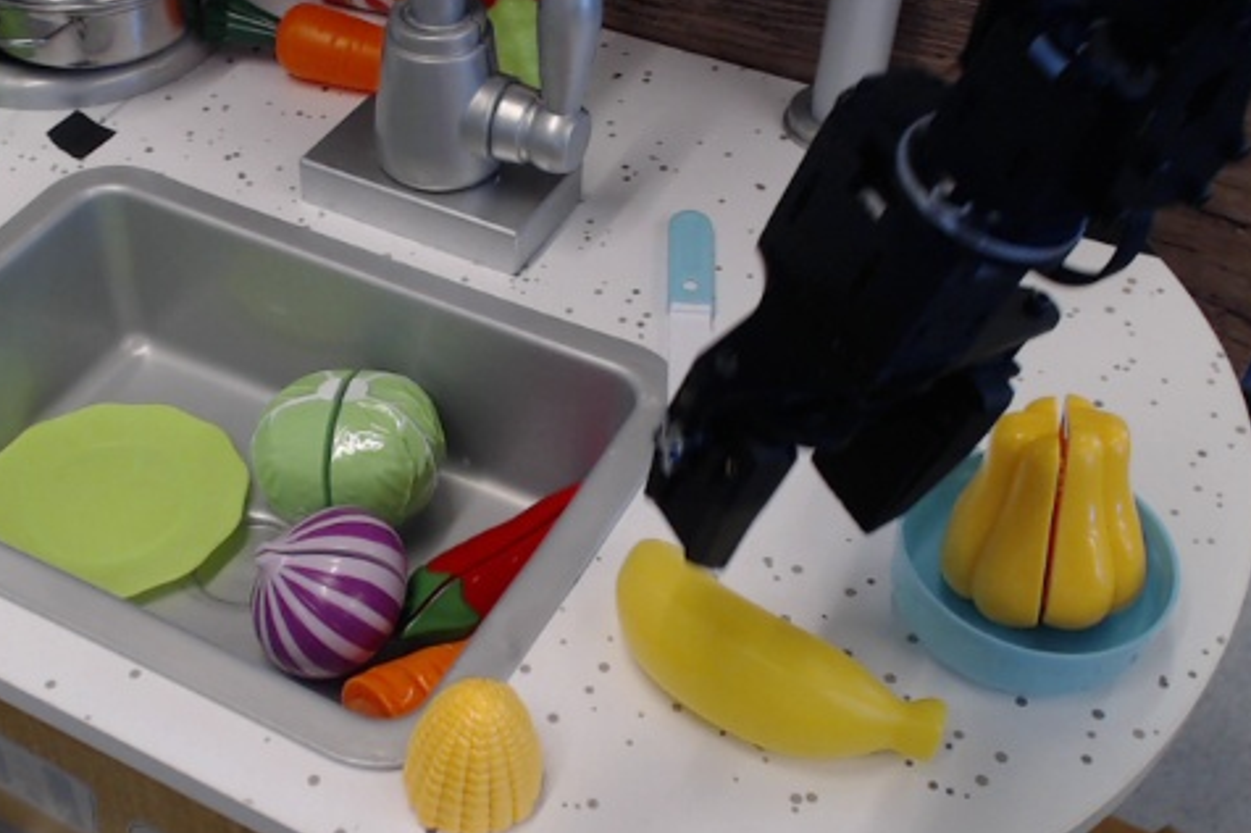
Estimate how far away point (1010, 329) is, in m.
0.362
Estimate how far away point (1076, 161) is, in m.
0.291
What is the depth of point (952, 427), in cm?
37.4
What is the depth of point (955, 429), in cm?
37.3
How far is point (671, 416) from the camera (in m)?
0.341
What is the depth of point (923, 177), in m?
0.310
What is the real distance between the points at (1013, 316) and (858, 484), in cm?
6.2
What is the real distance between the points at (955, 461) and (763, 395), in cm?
8.1
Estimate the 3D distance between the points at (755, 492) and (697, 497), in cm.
2.5
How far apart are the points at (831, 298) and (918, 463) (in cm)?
6.4
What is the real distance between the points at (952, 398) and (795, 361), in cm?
5.8
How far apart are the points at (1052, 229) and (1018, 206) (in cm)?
1.5
